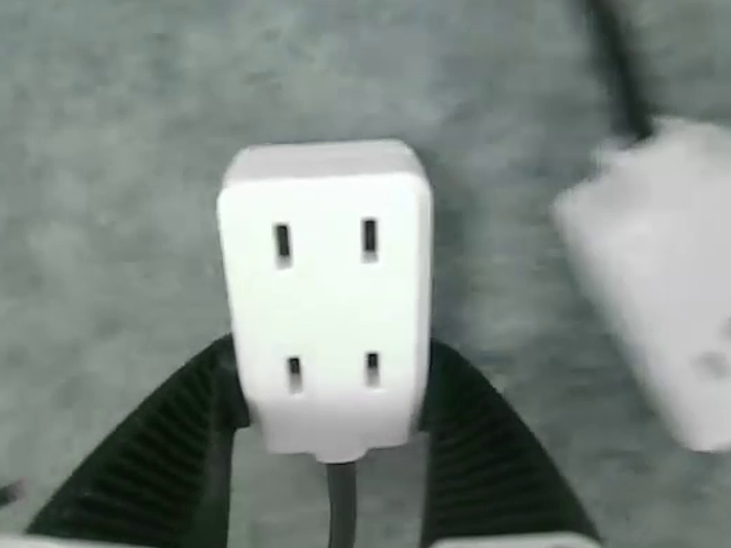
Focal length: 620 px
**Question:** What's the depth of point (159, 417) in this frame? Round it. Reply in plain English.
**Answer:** The image puts point (159, 417) at a depth of 10 centimeters.

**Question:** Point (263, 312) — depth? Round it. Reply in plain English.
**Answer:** Along the camera's viewing axis, point (263, 312) is 10 centimeters out.

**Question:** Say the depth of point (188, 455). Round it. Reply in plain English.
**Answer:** The camera depth at point (188, 455) is 9 centimeters.

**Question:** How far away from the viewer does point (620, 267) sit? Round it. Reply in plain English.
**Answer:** In this image, the depth of point (620, 267) is roughly 9 centimeters.

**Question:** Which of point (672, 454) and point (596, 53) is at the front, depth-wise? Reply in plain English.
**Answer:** Depth-wise, of point (672, 454) and point (596, 53), the nearer is point (596, 53).

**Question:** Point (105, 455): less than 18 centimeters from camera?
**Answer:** yes

